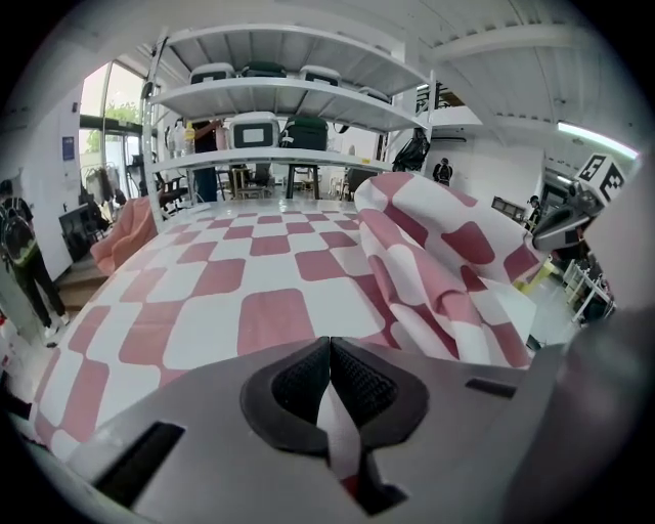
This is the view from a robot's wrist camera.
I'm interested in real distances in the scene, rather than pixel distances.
The direct distance between the spot at (213, 246) and the spot at (341, 328) works out to 281 millimetres.
Along the optical axis, the spot at (259, 210) lies beyond the spot at (341, 328) by 848 millimetres.
The distance of the spot at (219, 162) from the spot at (259, 210) is about 414 millimetres.
Of the spot at (213, 246) and the spot at (388, 136), the one farther from the camera is the spot at (388, 136).
Comparing how far the spot at (412, 157) and the spot at (219, 162) are from the camera, the nearer is the spot at (219, 162).
Measured from the camera, the spot at (320, 294) is 179 millimetres away.
Going straight from the spot at (412, 157) to the spot at (320, 294) covers 1340 millimetres.
